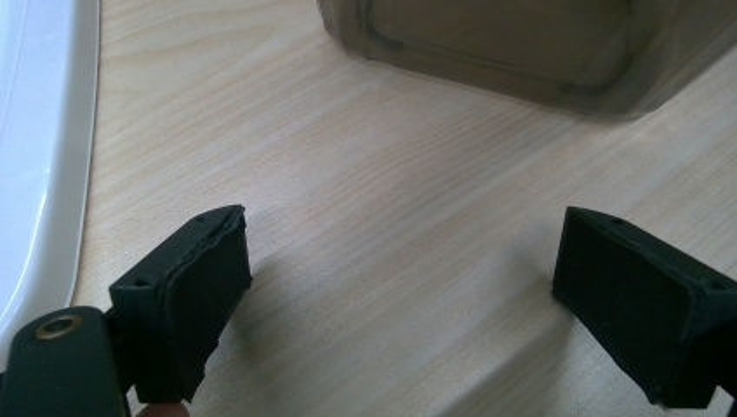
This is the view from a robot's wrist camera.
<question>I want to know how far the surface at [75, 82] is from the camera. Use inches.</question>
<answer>It's roughly 5.1 in from the lens.</answer>
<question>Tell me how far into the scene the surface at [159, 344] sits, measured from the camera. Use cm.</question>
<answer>6.1 cm or so.</answer>
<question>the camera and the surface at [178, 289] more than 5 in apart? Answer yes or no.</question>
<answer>No</answer>
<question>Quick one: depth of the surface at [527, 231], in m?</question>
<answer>Estimated at 0.113 m.</answer>
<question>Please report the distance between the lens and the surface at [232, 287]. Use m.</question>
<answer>The surface at [232, 287] sits about 0.081 m away.</answer>
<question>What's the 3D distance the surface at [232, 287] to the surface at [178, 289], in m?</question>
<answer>approx 0.019 m</answer>
